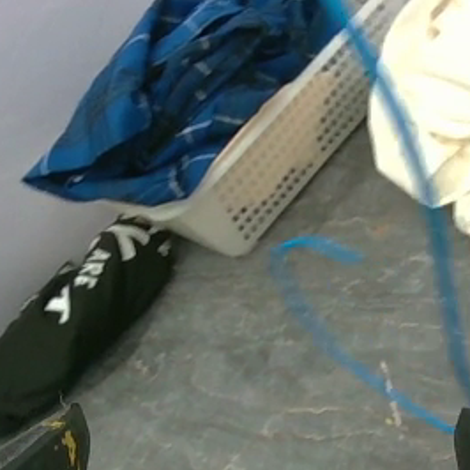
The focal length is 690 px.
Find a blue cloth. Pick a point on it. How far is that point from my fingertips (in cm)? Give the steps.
Where the fingertips would meet: pixel (272, 430), depth ≈ 14.9 cm
Blue cloth: pixel (204, 59), depth ≈ 54.9 cm
Ahead = object depth − fingertip depth = 54.9 − 14.9 = 40.0 cm
Right of the fingertips ≈ -6.0 cm
Down from the fingertips ≈ -23.9 cm
Straight-line distance = √(ahead² + right² + down²) = √(40.0² + (-6.0)² + (-23.9)²) = 47.0 cm
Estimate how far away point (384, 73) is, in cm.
60.1
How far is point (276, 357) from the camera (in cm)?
55.8
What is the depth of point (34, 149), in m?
0.722
